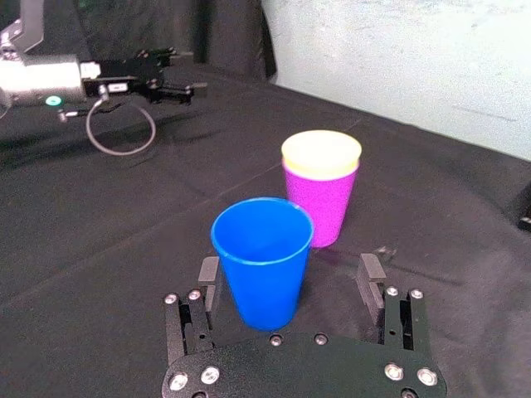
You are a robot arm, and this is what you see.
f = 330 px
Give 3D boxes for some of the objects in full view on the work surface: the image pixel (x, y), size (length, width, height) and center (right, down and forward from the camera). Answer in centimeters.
blue plastic cup: [261, 245]; [6.3, 6.1, 8.3]; [-0.1, 5.1, 22.9] cm

